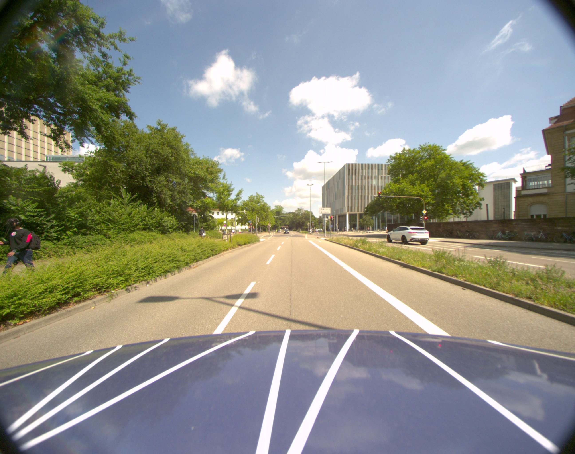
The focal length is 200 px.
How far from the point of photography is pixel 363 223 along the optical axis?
66665mm

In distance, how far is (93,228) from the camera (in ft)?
36.9

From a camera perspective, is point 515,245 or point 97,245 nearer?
point 97,245

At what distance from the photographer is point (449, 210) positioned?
35.9 m

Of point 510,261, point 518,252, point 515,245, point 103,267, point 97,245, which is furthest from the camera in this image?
point 515,245

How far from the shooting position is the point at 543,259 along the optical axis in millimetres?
10455

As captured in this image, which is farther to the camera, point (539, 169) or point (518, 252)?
point (539, 169)

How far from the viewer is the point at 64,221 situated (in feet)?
31.8

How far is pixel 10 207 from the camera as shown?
728 centimetres

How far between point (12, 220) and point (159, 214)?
10.1 m

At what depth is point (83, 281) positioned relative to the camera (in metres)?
4.31

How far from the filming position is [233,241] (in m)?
16.9

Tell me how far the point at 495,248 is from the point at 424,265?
1499cm

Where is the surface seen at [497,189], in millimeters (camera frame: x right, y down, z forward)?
(52062, -10002, 50373)

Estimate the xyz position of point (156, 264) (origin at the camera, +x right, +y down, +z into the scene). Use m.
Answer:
(-4.22, 1.14, 6.46)

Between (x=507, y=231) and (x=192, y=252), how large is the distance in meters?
30.1

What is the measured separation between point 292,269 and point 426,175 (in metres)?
35.2

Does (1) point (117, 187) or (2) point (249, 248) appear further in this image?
(1) point (117, 187)

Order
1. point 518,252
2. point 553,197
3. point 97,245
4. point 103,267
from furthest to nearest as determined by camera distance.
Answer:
point 553,197 → point 518,252 → point 97,245 → point 103,267

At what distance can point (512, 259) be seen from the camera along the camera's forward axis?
10364 millimetres

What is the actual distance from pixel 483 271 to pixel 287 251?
33.5 feet

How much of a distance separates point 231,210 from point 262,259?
595 centimetres

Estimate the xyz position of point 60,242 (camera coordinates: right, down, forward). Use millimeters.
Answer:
(-10941, 621, 9659)
